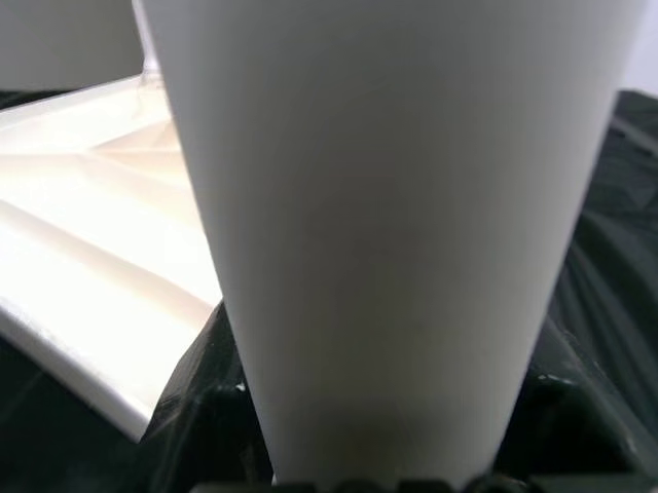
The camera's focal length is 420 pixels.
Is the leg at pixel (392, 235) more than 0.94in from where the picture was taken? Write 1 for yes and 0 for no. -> 1
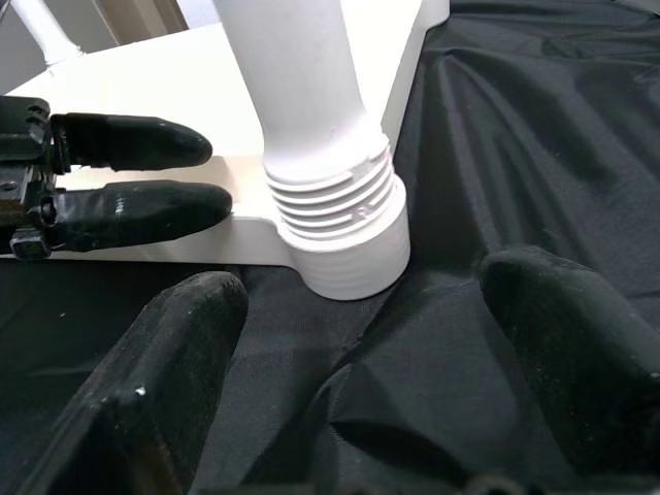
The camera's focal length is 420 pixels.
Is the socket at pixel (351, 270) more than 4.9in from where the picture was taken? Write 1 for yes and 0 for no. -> 1
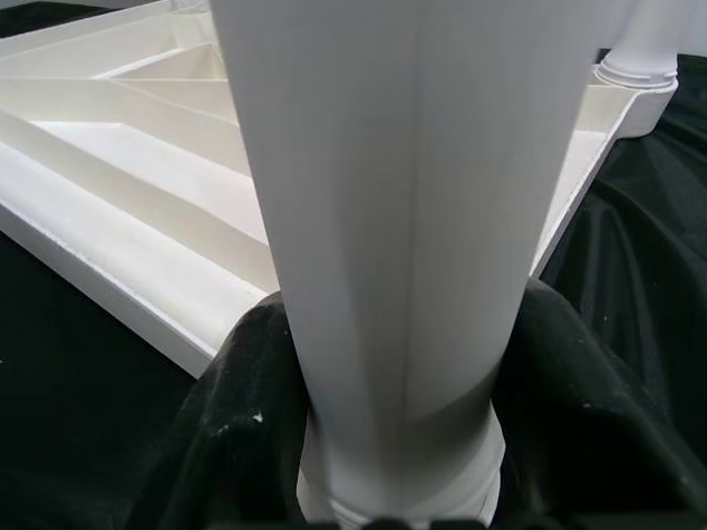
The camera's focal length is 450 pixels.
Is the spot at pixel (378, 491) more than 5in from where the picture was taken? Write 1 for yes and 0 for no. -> 0
